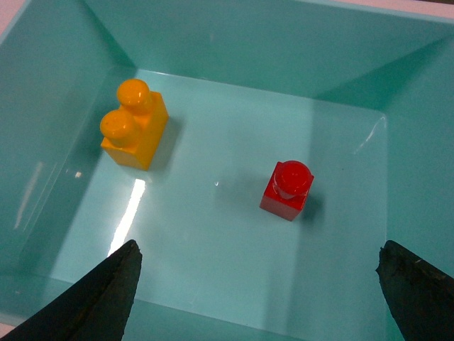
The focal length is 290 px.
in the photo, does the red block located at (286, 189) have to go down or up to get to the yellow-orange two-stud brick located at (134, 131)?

Up.

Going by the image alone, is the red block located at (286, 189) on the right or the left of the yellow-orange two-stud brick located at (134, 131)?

Right.

